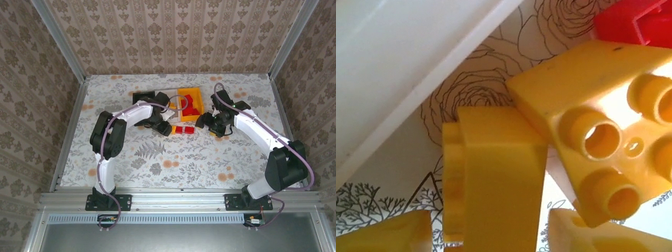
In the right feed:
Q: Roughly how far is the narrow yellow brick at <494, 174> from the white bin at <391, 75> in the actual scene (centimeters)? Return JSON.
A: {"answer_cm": 3.2}
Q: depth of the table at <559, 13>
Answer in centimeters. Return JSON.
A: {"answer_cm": 9.2}
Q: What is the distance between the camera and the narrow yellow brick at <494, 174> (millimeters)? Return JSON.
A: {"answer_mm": 69}
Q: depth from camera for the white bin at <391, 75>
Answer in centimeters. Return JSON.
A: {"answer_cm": 5.1}
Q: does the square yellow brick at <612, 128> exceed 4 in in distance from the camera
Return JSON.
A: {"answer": false}
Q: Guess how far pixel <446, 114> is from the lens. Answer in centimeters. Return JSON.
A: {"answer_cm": 9.5}
